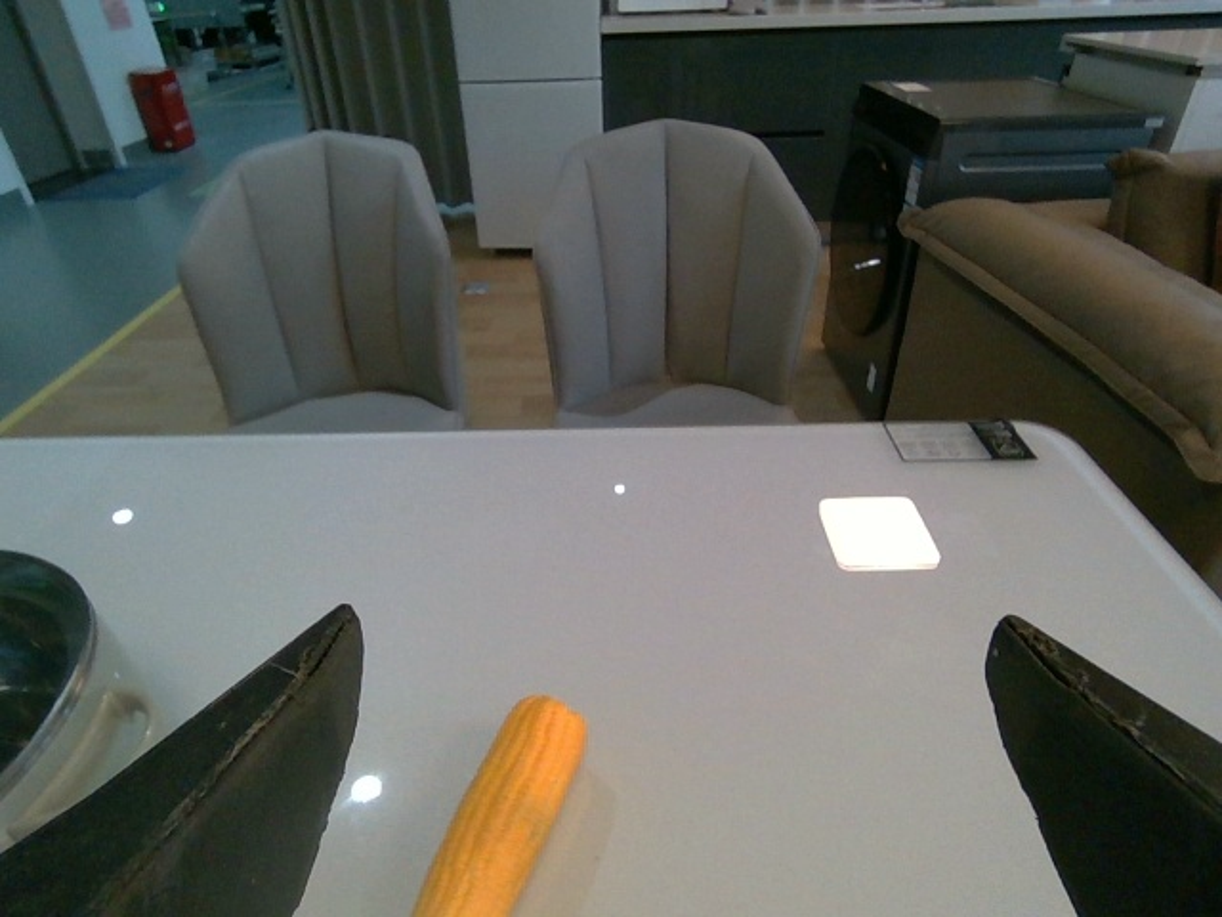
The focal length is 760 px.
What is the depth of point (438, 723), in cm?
49.7
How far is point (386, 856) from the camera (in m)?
0.417
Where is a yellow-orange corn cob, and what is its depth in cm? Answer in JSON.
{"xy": [485, 858], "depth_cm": 37.0}
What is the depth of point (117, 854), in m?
0.060
